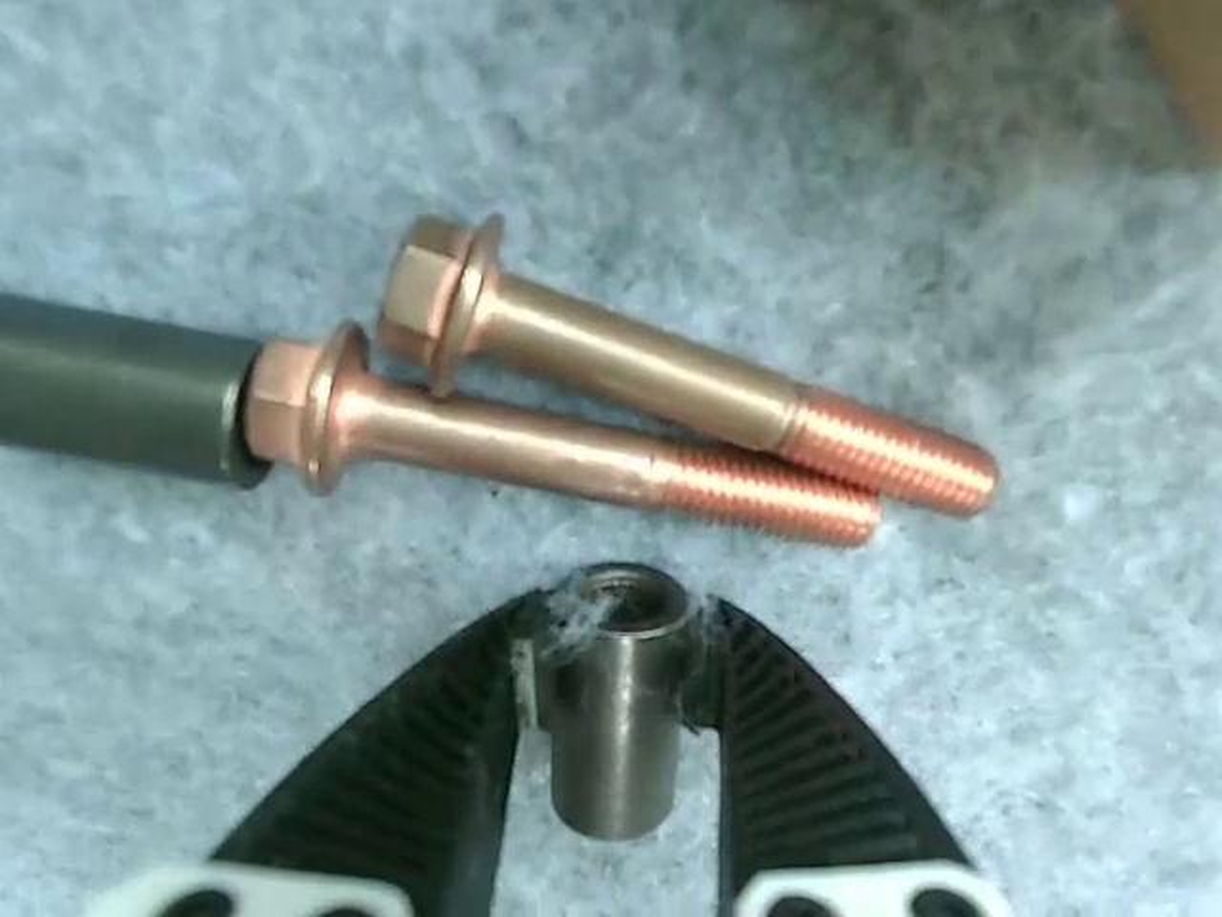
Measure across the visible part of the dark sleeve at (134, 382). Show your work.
True size ≈ 1.6 cm
Edges: (120, 462), (146, 321)
Size in the image = sqrt((146 - 120)^2 + (462 - 321)^2) = 143 px
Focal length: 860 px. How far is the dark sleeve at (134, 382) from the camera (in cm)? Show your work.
Distance = focal length * true size / size in the image = 860 * 1.6 / 143 = 9.6 cm
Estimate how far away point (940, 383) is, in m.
0.106
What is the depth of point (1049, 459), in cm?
10.9
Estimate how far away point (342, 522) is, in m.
0.115
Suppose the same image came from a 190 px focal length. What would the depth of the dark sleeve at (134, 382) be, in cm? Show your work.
Distance = focal length * true size / size in the image = 190 * 1.6 / 143 = 2.1 cm
